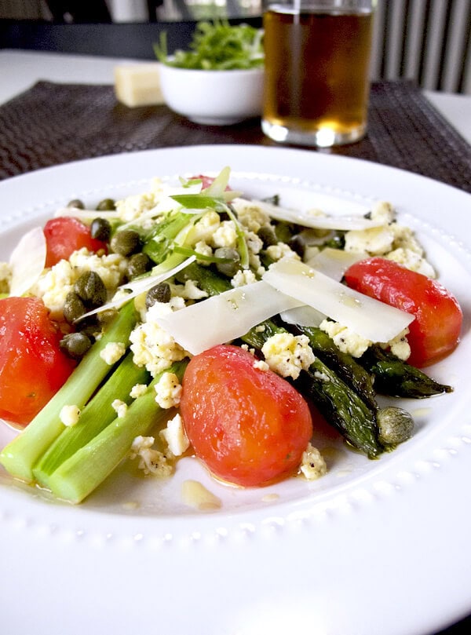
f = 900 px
the asparagus spear at x=313, y=379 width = 1 cm
width of the cherry tomato at x=242, y=417 in scene = 3 cm
